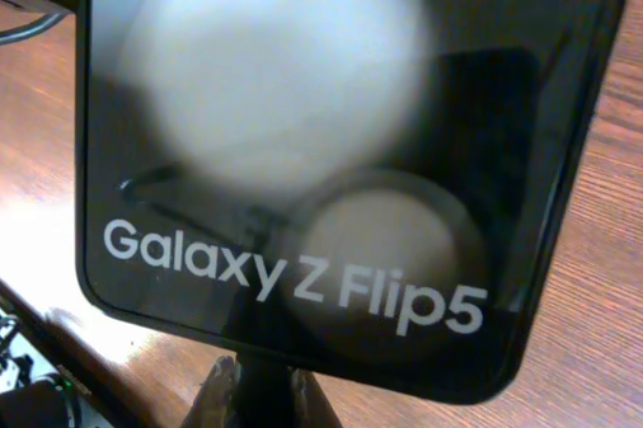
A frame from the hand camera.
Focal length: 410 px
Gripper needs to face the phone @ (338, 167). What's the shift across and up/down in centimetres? To line the gripper up with the phone, it should move 0.9 cm to the right and 5.5 cm up.
